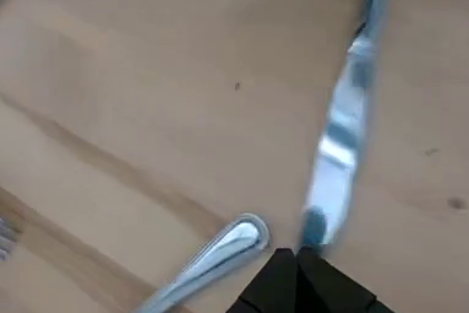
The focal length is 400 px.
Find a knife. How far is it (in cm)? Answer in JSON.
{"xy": [341, 149], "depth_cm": 18.8}
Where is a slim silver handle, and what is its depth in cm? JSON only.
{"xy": [239, 243], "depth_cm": 19.0}
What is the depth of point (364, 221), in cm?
18.2
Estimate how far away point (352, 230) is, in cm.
18.2
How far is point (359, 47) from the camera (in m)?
0.19
